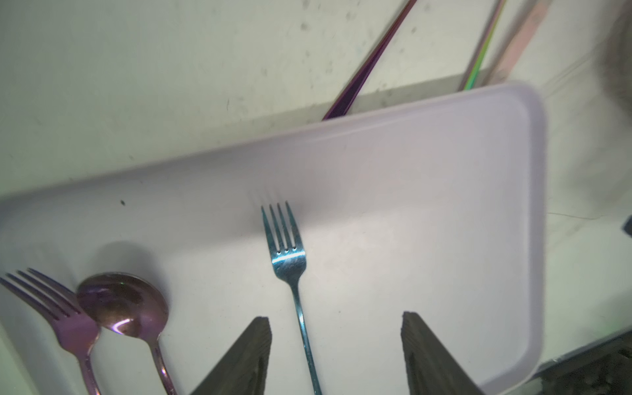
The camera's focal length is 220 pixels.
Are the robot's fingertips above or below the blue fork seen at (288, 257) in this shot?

In the shot, the robot's fingertips are below the blue fork seen at (288, 257).

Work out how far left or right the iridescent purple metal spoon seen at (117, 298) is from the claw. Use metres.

It comes to 0.116 metres to the left.

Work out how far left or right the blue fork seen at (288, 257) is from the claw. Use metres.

It comes to 0.022 metres to the left.

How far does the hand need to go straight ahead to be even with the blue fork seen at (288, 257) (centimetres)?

Approx. 5.7 centimetres.

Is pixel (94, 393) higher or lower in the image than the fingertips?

Pixel (94, 393) is lower in the image.

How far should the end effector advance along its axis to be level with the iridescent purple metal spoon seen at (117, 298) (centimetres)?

2.6 centimetres from the fingertips.

